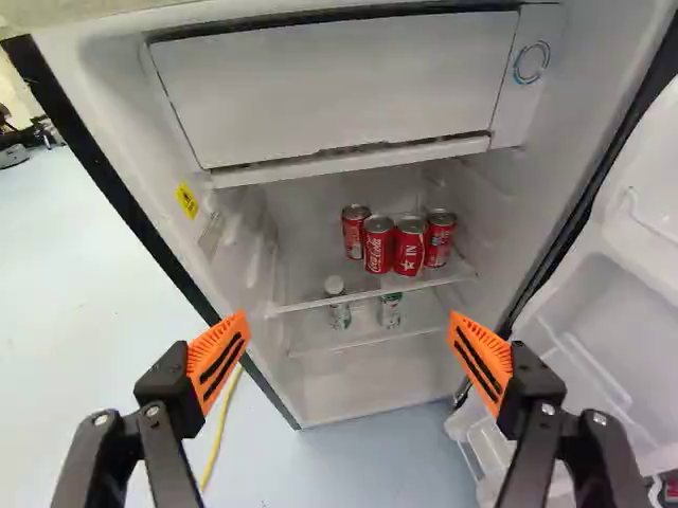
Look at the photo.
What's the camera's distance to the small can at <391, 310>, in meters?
Around 0.553 m.
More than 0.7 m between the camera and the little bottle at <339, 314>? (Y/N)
N.
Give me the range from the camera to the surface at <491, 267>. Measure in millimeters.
About 429 mm.
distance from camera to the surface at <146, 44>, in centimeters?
About 19.8 cm.
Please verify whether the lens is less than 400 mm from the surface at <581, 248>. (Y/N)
Y.
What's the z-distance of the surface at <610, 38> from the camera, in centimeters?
About 19.9 cm.
